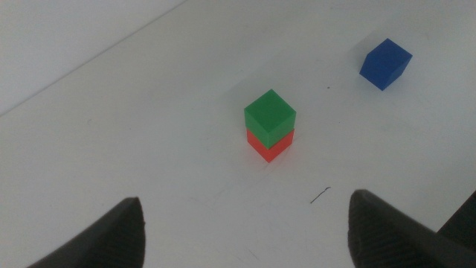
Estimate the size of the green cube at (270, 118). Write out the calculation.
True size: about 6.2 cm
Opposite edges: (254, 101), (285, 134)
Size in pixels = sqrt((285 - 254)^2 + (134 - 101)^2) = 45 px
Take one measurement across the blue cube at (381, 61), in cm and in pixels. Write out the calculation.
True size: about 5.9 cm
Opposite edges: (370, 52), (399, 74)
Size in pixels = sqrt((399 - 370)^2 + (74 - 52)^2) = 36 px
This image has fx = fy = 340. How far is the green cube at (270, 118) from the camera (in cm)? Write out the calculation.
Distance from the camera = focal length * true size / size in pixels = 340 * 6.2 / 45 = 46.8 cm
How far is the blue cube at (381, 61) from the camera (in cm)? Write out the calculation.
Distance from the camera = focal length * true size / size in pixels = 340 * 5.9 / 36 = 55.7 cm
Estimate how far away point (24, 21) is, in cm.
51.3
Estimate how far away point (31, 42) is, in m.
0.540
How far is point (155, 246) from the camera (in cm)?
47.2
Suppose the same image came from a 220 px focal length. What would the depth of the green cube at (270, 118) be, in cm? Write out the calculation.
Distance from the camera = focal length * true size / size in pixels = 220 * 6.2 / 45 = 30.3 cm
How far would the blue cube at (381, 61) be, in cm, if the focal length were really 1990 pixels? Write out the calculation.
Distance from the camera = focal length * true size / size in pixels = 1990 * 5.9 / 36 = 326.1 cm
